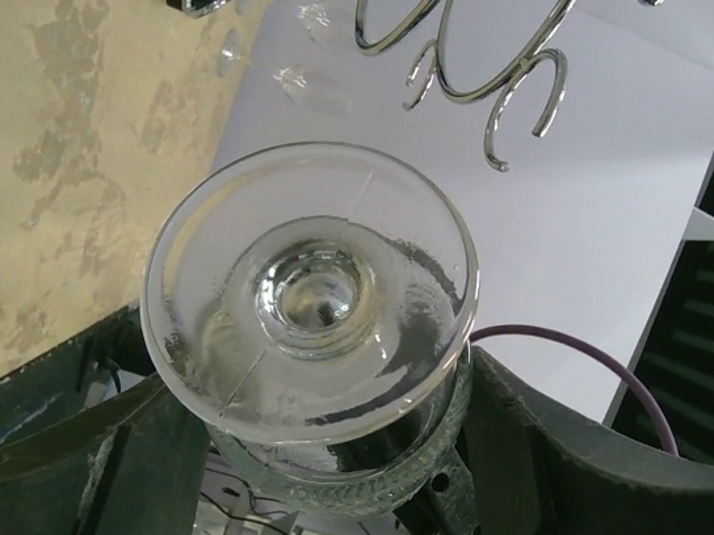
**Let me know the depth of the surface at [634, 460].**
6.6 cm

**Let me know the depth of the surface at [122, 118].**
48.0 cm

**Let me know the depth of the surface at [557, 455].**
7.2 cm

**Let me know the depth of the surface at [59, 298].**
48.7 cm

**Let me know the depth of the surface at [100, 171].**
47.5 cm

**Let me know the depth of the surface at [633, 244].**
101.4 cm

